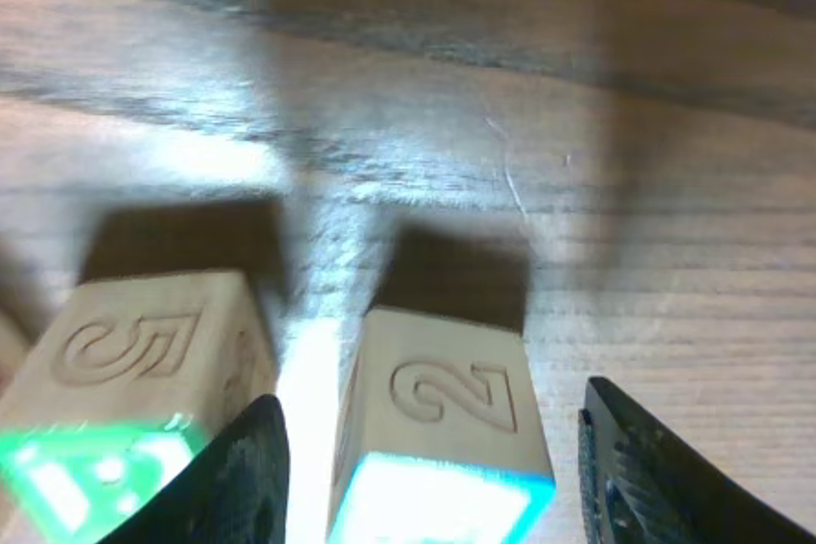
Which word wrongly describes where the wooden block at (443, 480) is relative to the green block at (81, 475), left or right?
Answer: left
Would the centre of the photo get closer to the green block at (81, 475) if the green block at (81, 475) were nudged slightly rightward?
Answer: yes
